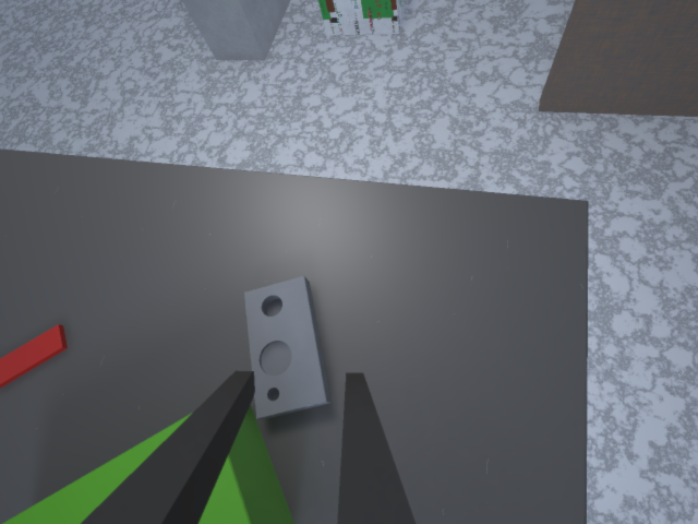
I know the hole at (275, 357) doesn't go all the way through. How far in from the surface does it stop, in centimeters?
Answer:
0.4
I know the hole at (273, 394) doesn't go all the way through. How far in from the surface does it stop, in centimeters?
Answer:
0.9
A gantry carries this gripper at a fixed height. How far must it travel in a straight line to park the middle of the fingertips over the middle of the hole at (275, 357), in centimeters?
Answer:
7.3
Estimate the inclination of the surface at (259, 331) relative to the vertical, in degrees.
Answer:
90
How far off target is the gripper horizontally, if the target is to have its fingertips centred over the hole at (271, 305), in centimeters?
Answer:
10.4
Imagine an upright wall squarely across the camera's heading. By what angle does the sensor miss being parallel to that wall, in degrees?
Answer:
65
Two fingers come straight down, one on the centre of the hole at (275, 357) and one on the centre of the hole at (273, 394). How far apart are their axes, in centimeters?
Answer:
2.7
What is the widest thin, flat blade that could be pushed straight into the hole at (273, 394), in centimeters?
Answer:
1.0
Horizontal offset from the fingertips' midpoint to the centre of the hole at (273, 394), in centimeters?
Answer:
6.5
